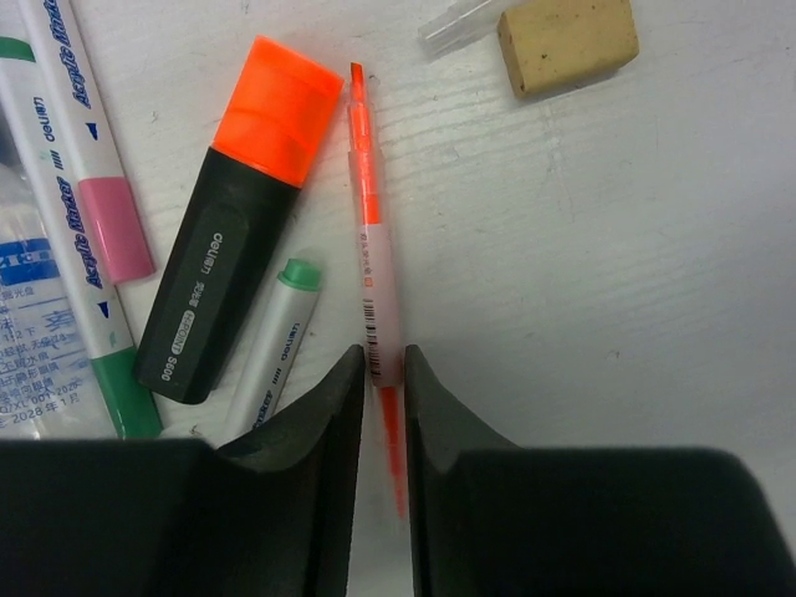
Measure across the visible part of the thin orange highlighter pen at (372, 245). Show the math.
True size ≈ 13.8 cm
Edge pixels: (352, 66), (404, 513)
Size in pixels = √((404 − 352)² + (513 − 66)²) = 450 px
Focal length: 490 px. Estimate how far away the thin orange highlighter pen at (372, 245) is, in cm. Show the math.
Depth = focal length × true size ÷ size in pixels = 490 × 13.8 ÷ 450 = 15.0 cm
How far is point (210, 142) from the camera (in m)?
0.14
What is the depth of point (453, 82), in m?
0.14
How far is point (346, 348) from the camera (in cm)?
15.1
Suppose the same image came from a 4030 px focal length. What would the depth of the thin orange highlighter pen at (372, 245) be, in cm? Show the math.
Depth = focal length × true size ÷ size in pixels = 4030 × 13.8 ÷ 450 = 123.6 cm
